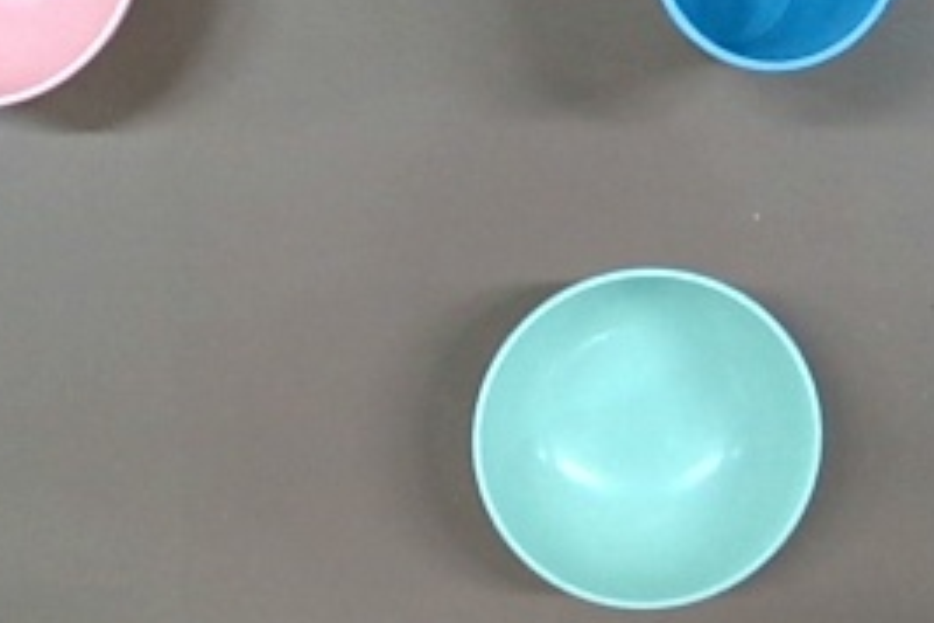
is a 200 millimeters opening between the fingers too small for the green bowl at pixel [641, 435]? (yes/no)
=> no
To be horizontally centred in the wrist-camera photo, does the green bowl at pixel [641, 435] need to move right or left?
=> left
